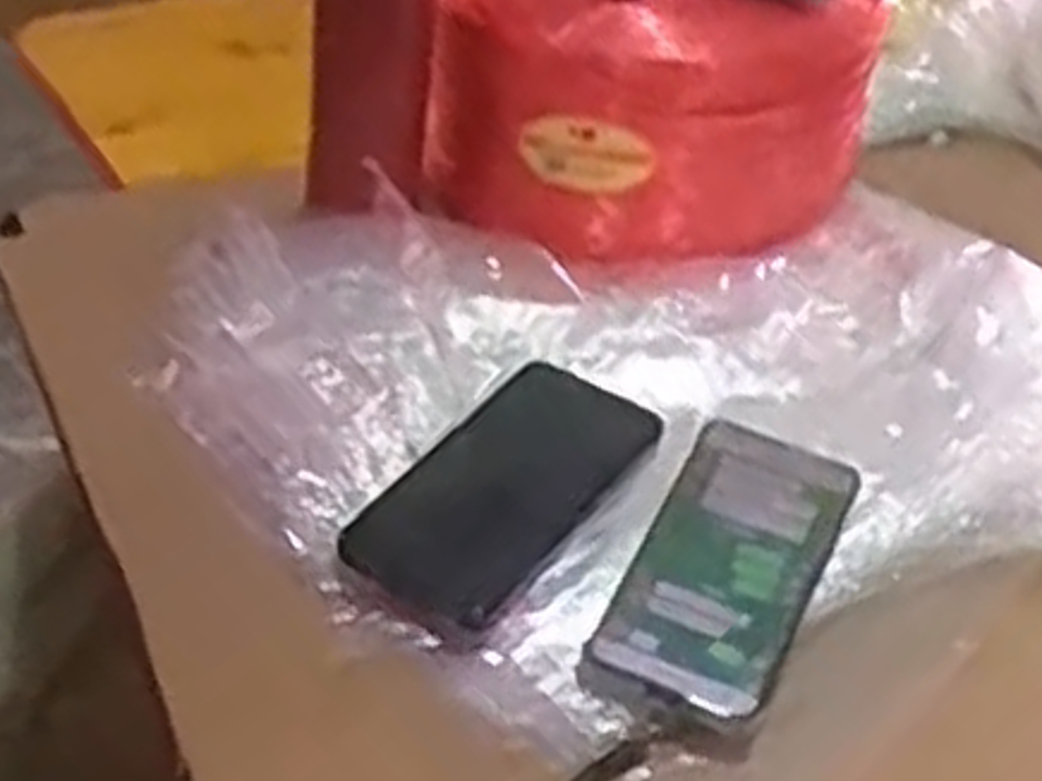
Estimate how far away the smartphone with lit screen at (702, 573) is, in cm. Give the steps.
Edges: (776, 438), (658, 709)
Actual size ≈ 12.4 cm
Size in pixels = √((776 − 658)² + (709 − 438)²) = 296 px
Focal length ≈ 1670 px
Depth = focal length × actual size / size in pixels = 1670 × 12.4 / 296 = 70.0 cm
